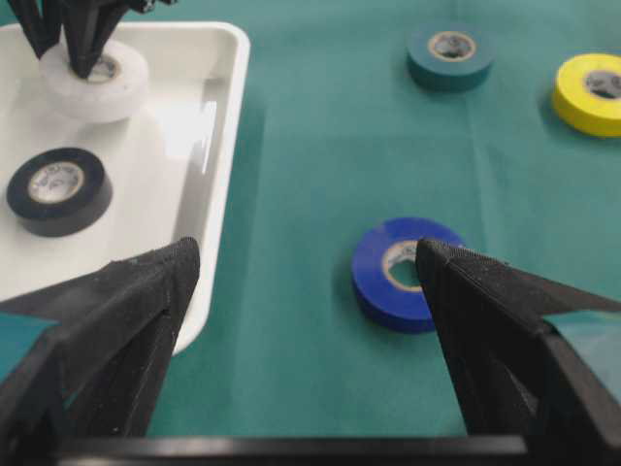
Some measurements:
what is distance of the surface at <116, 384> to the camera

Around 13.0 centimetres.

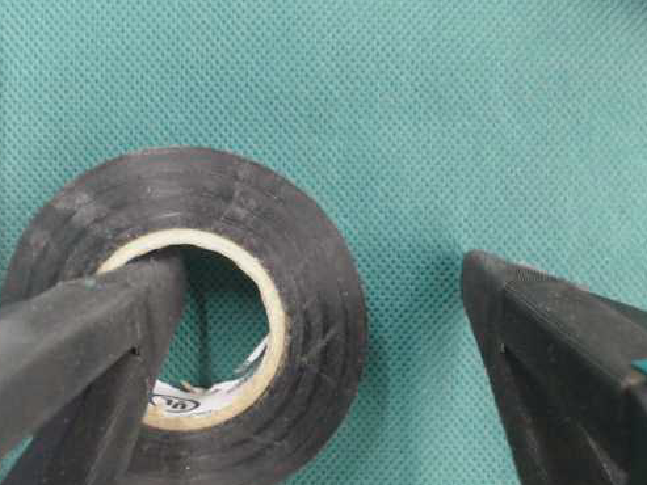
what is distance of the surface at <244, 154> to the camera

Around 15.0 centimetres.

